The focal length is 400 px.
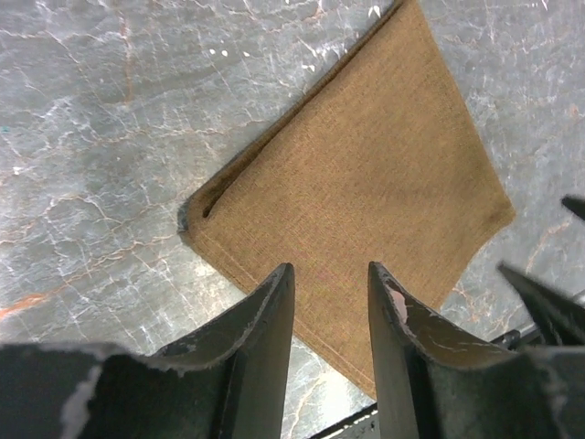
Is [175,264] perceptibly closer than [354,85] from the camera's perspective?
Yes

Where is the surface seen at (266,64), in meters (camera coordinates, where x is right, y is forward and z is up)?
(-0.016, 0.249, 0.097)

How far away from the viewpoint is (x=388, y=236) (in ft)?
1.08

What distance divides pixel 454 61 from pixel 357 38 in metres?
0.11

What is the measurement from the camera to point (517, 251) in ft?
1.45

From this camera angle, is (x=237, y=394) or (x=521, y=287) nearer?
(x=237, y=394)

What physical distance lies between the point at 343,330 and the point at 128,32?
25.0cm

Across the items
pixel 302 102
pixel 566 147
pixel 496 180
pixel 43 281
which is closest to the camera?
pixel 43 281

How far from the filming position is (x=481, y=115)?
36.4cm

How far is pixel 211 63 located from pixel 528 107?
347mm

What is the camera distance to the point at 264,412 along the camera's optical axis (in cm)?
8.6

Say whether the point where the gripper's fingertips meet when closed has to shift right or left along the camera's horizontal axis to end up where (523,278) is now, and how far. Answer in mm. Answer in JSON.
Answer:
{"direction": "right", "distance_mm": 156}

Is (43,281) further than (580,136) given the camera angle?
No

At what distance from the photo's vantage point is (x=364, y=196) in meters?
0.31

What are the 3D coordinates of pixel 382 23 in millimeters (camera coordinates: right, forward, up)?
(67, 286, 145)

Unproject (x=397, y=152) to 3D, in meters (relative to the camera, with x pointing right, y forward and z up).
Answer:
(0.086, 0.315, 0.055)

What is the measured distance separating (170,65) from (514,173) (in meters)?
0.36

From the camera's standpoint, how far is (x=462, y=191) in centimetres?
36.4

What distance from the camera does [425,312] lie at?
0.303 feet

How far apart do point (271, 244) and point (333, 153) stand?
7.9 centimetres

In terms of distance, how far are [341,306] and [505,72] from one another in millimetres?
282

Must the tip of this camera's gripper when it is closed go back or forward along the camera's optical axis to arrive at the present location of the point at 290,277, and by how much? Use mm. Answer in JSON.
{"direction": "back", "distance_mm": 18}

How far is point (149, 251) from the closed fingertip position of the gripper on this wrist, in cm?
12.8

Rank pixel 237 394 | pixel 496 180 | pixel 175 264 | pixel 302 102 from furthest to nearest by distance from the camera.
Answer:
pixel 496 180
pixel 302 102
pixel 175 264
pixel 237 394

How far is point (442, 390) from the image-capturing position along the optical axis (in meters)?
0.04

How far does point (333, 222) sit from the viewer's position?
0.973 ft

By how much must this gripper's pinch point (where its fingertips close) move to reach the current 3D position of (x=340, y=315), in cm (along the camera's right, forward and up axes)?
(2.5, 16.8, -5.8)
